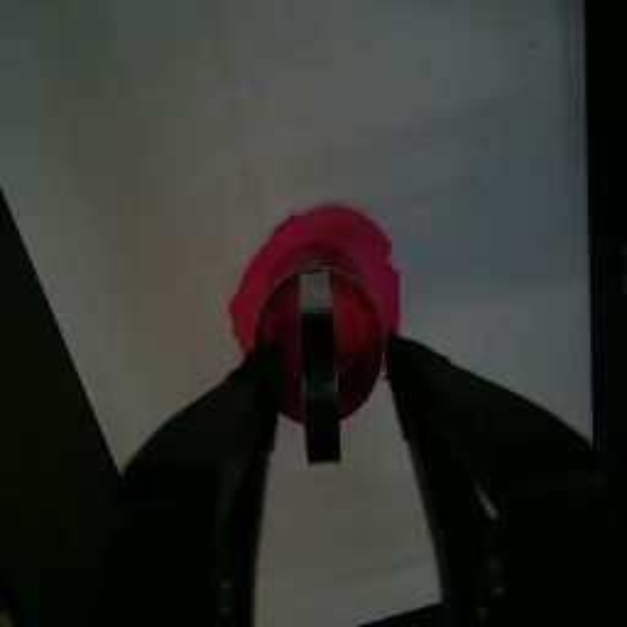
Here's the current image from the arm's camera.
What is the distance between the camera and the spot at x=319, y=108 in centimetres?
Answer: About 19.0 cm from the camera.
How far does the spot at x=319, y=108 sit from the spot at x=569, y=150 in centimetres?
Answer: Looks like 13.2 cm.
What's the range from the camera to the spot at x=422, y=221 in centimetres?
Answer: It's 20.6 cm away.
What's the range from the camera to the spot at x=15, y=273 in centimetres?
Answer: I'd estimate 20.5 cm.
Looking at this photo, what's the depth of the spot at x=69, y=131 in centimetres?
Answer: That's 18.9 cm.
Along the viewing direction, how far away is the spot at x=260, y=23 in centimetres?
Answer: The spot at x=260, y=23 sits about 18.0 cm away.
